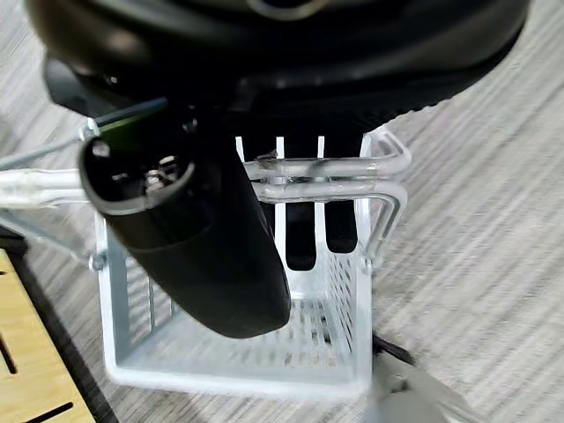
depth order the surface at column 136, row 335 vs the surface at column 321, row 175 - farther - The surface at column 136, row 335
the surface at column 424, row 97 camera distance - 6.3 centimetres
depth reading for the surface at column 330, row 117 - 7.1 centimetres
foreground pick, the surface at column 448, row 192 vs the surface at column 262, row 367 - The surface at column 262, row 367
